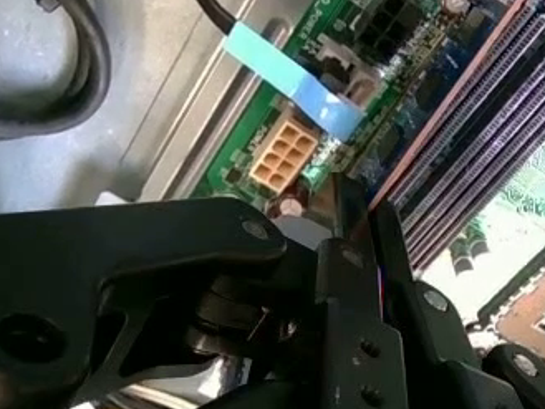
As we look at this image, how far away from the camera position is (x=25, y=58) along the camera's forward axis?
190mm

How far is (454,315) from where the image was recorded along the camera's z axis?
0.12m

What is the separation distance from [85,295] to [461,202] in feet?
0.40

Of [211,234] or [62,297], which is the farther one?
[211,234]

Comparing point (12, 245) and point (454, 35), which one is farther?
point (454, 35)

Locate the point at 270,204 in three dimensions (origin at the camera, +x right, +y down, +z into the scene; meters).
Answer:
(0.000, 0.000, 0.182)

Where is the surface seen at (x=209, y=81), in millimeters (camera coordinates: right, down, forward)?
(-17, -33, 184)

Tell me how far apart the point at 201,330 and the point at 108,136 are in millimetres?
105

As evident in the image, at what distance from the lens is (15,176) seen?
0.21 metres

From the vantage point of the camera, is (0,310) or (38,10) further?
(38,10)

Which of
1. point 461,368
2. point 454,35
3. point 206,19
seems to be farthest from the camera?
point 206,19

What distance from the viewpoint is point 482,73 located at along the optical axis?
154mm

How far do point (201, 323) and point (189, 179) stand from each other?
93 millimetres

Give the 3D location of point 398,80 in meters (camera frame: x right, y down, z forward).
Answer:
(0.032, -0.031, 0.164)

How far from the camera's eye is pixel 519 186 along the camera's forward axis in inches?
6.98

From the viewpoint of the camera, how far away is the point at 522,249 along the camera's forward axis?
0.19 m

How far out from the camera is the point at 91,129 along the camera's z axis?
19.7 centimetres

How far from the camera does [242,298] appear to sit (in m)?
0.11

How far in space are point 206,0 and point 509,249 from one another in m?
0.11

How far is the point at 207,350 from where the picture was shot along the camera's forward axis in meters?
0.11

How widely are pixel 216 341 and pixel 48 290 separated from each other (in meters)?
0.04

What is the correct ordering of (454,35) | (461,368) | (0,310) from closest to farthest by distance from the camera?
(0,310) → (461,368) → (454,35)

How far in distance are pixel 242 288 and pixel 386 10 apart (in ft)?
0.25
